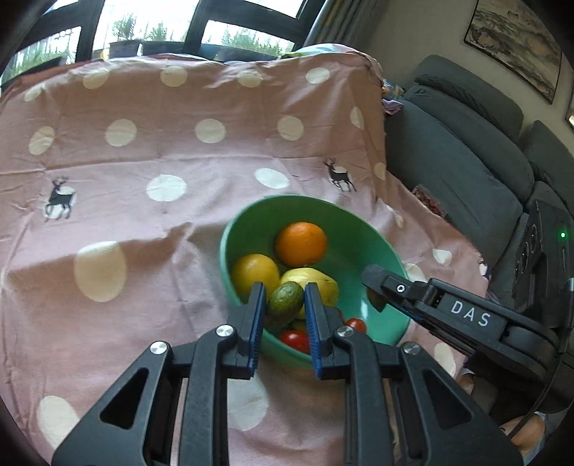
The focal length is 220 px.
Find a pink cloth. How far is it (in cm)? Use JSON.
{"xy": [144, 215], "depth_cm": 25.9}
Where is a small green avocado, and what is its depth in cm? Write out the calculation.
Pixel: (285, 304)
Edge pixels: (268, 300), (298, 314)
Span in pixels = sqrt((298 - 268)^2 + (314 - 300)^2) = 33 px
Real span ≈ 1.9 cm
Depth = focal length * real span / span in pixels = 220 * 1.9 / 33 = 12.7 cm
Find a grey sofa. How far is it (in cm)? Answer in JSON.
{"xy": [466, 143], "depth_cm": 56.2}
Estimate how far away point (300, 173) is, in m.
0.475
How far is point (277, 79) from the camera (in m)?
0.494
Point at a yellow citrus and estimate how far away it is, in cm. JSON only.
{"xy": [254, 273], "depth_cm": 20.6}
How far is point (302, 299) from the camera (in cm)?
12.2
